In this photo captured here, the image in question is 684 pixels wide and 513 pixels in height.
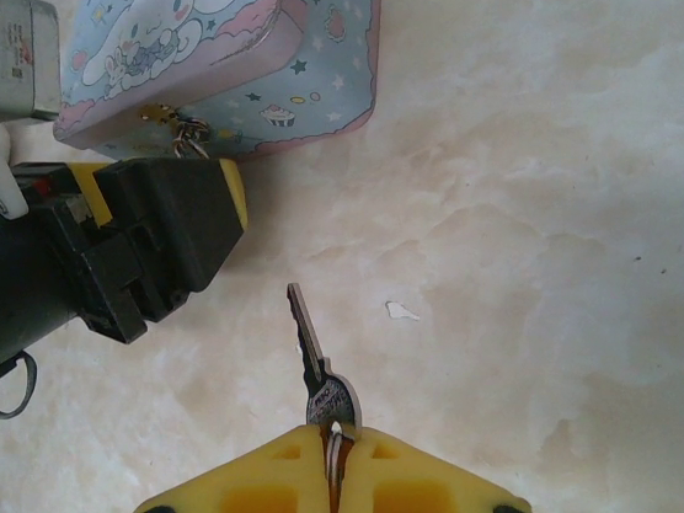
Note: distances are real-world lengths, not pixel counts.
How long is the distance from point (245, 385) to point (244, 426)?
2.0 centimetres

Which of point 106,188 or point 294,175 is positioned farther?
point 294,175

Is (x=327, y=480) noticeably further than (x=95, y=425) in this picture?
No

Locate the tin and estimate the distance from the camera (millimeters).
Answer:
[228, 58], 180 millimeters

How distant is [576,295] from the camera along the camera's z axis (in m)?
0.168

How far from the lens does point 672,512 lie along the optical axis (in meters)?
0.139

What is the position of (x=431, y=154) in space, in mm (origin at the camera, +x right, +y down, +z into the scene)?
(39, -44, 214)

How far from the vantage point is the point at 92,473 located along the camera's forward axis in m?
0.296

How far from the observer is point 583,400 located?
15.8 centimetres

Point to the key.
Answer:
[314, 347]

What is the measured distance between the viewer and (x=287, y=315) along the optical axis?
23.8 cm

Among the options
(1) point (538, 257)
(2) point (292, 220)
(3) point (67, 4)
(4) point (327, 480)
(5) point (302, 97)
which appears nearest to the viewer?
(4) point (327, 480)

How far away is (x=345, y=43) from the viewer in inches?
7.95

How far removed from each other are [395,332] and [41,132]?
1.481ft

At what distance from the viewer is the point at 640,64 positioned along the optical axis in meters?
0.175

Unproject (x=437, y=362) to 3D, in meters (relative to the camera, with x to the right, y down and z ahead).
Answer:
(0.037, 0.041, 0.189)

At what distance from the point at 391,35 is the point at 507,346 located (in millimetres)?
161

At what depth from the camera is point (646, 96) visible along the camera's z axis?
0.561 feet

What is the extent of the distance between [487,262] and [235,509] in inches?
5.62
